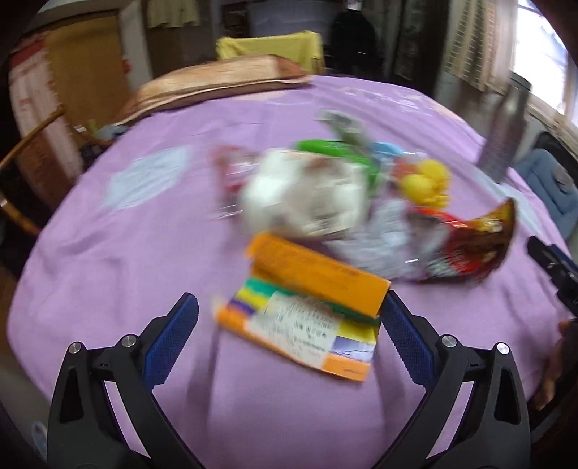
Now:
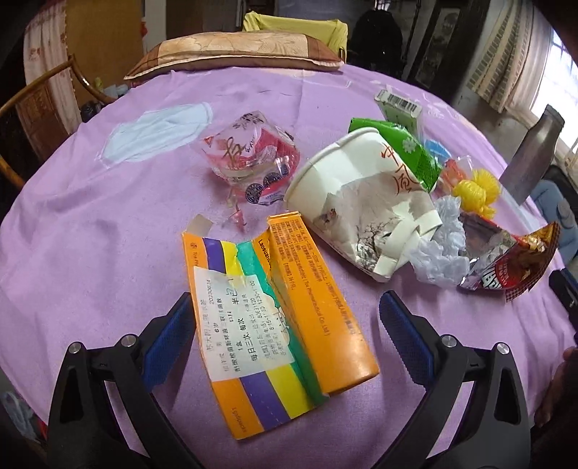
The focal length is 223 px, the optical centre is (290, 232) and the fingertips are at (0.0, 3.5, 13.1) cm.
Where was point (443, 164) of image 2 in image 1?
[393, 162]
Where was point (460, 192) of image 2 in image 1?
[406, 187]
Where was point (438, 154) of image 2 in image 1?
[387, 154]
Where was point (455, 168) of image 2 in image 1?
[404, 164]
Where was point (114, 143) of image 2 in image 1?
[113, 192]
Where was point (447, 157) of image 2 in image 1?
[398, 155]
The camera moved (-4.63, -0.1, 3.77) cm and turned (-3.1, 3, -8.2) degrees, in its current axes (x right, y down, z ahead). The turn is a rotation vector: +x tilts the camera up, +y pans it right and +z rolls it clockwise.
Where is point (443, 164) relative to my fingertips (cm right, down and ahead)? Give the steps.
Same point in image 1: (393, 162)
Lens distortion: too large to triangulate
Estimated depth ≈ 17.7 cm
Right of the camera ≈ 15.4 cm
Down from the camera ≈ -6.8 cm
Offset = (right, down, depth) - fingertips = (15.4, -6.8, 17.7) - (0.0, 3.5, 13.1) = (15.4, -10.3, 4.6) cm
Is that point where the fingertips would close? no
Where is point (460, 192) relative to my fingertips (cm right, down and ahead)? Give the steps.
Same point in image 1: (406, 187)
Lens distortion: too large to triangulate
Estimated depth ≈ 15.3 cm
Right of the camera ≈ 15.1 cm
Down from the camera ≈ -3.6 cm
Offset = (right, down, depth) - fingertips = (15.1, -3.6, 15.3) - (0.0, 3.5, 13.1) = (15.1, -7.1, 2.2) cm
Is that point where the fingertips would close? no
